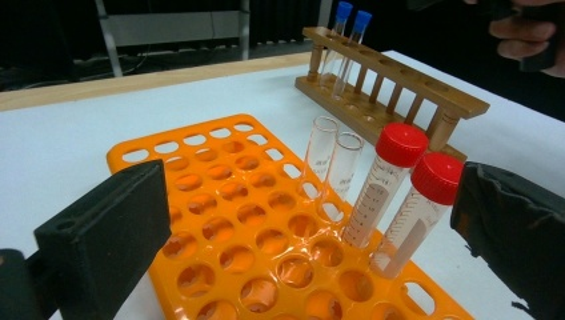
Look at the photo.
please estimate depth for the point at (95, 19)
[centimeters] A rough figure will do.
That's 173 centimeters.
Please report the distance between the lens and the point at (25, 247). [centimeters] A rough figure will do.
Roughly 20 centimeters from the viewpoint.
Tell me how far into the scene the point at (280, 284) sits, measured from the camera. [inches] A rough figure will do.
6 inches, roughly.
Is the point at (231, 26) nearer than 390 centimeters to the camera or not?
Yes.
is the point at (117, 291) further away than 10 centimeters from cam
No.
